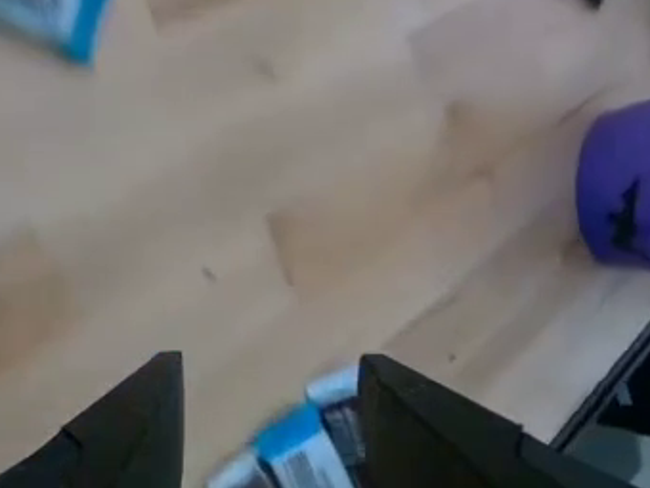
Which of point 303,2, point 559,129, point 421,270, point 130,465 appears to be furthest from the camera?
point 559,129

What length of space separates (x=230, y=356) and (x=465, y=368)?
160 mm

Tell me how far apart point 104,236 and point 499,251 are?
0.245m

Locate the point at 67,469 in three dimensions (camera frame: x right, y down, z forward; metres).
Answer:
(-0.027, 0.024, 0.060)

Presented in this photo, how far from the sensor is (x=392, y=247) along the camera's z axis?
1.064 ft

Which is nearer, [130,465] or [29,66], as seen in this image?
[130,465]

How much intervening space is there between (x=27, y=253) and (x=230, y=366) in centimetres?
9.8

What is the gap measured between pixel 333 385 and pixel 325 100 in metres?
0.132

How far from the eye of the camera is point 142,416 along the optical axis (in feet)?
0.247

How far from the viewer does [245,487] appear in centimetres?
25.3

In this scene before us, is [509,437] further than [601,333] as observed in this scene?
No

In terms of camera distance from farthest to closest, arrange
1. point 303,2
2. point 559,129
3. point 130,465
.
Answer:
point 559,129 > point 303,2 > point 130,465

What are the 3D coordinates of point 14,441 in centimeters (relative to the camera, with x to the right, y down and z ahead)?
(-10.8, 6.9, 19.8)

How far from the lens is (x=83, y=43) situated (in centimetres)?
20.9

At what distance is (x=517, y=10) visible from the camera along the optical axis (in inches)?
15.50

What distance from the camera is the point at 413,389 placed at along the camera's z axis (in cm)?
9.3

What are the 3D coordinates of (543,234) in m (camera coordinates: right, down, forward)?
(0.134, -0.005, 0.415)

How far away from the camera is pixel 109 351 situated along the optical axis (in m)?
0.222

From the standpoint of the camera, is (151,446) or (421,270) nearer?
(151,446)

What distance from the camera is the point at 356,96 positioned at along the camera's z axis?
30.7 cm

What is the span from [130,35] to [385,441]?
7.52 inches

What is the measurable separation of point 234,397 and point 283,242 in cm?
7.1

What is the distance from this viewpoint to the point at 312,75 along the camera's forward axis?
28.9 centimetres
